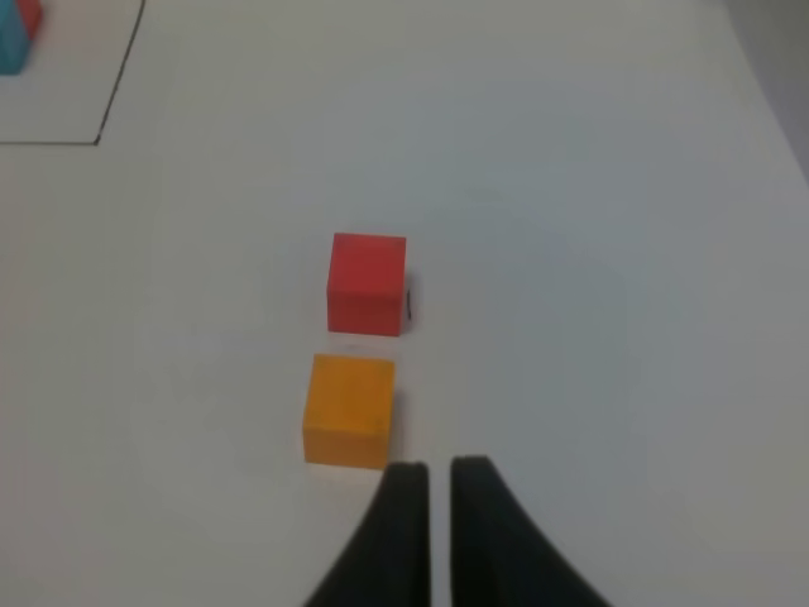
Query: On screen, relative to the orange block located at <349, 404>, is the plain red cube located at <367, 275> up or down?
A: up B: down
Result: A
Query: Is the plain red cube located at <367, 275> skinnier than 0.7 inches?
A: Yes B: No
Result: B
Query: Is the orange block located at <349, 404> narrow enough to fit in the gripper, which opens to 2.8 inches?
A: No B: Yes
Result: B
